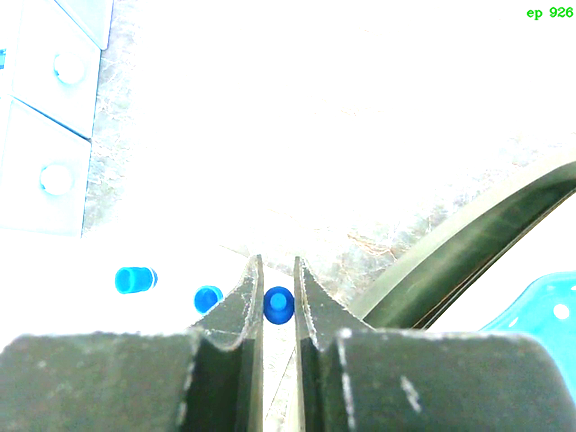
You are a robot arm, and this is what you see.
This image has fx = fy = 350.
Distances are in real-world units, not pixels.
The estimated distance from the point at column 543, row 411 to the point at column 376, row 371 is 1.5 cm.
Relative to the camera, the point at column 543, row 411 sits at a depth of 3.0 cm.
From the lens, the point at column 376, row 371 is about 3.9 cm away.
